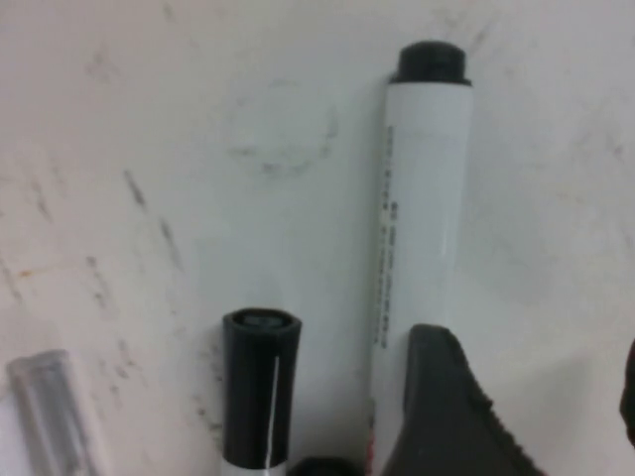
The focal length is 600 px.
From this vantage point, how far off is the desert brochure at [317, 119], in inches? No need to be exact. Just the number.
not in view

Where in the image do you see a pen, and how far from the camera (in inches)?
[422, 198], 5 inches

